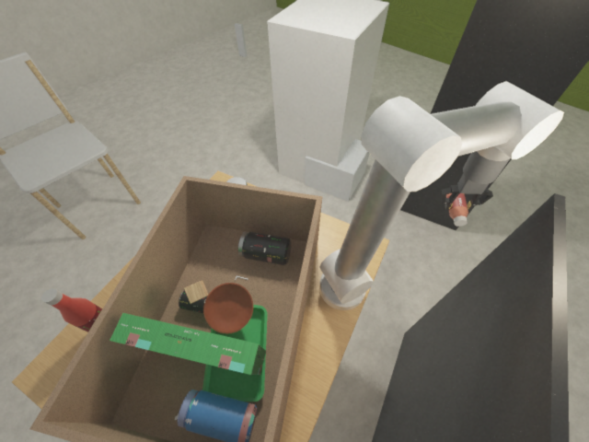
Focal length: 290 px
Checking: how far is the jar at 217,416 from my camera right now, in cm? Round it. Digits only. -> 55
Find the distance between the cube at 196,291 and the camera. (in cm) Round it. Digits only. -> 68
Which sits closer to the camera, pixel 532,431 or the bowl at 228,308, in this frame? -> pixel 532,431
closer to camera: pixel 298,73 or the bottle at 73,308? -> bottle at 73,308
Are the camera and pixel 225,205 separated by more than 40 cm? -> yes
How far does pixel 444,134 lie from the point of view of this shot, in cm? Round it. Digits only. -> 39
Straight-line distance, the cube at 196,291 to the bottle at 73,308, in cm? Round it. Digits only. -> 27
